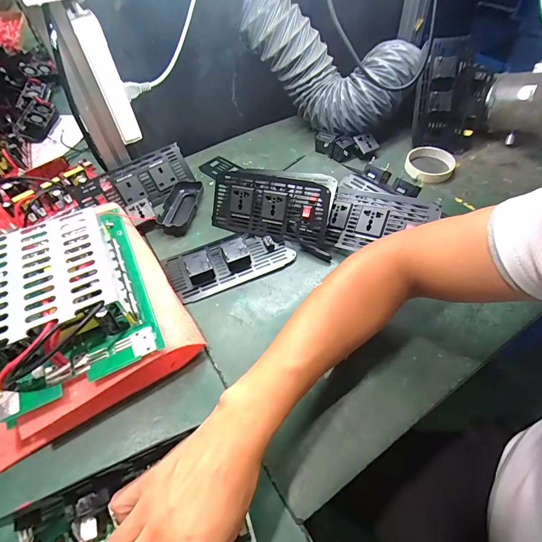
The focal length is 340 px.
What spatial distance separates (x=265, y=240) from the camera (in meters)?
0.51

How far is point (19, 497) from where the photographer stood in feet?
1.11

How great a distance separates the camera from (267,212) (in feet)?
1.65

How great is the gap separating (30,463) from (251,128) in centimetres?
65.7

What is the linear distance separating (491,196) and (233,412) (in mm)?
548

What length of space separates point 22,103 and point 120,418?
80.3 cm

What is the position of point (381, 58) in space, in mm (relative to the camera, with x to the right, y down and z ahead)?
(193, -371, 563)

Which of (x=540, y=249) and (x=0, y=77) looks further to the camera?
(x=0, y=77)

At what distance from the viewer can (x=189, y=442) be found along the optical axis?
279 millimetres

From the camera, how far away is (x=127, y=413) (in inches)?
15.23

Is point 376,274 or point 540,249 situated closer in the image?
point 540,249

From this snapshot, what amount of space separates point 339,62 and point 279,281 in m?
0.46

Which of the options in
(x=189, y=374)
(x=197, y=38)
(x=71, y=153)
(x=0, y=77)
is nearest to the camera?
(x=189, y=374)

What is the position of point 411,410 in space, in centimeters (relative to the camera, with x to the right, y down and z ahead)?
(15.2, 15.1, 36.7)

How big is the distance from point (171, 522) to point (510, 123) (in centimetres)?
77.6

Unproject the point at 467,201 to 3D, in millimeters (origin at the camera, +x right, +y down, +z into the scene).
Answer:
(330, -118, 552)

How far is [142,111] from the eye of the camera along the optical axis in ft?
1.93

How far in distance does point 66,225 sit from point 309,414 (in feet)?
1.19

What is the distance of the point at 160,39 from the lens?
524 millimetres

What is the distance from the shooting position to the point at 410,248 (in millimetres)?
322

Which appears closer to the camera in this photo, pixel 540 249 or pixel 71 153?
pixel 540 249

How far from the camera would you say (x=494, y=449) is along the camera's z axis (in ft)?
1.55

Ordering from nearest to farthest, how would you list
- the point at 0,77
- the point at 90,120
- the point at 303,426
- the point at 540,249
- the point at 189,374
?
the point at 540,249, the point at 303,426, the point at 189,374, the point at 90,120, the point at 0,77
